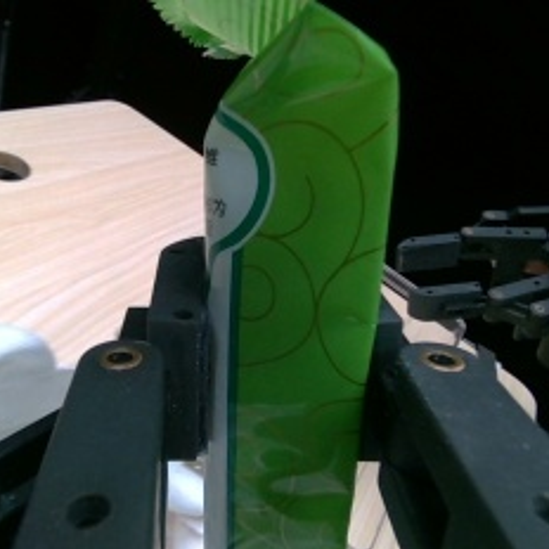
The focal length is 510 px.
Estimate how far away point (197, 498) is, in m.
0.210
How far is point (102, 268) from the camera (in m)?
0.407
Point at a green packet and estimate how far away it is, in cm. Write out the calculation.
Position in the image: (304, 131)
Edge pixels: (209, 285), (379, 285)
Size in pixels = 379 - 209 = 170 px
Actual size ~ 2.5 cm
Distance = focal length * actual size / size in pixels = 510 * 2.5 / 170 = 7.5 cm
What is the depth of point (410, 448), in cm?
7.4
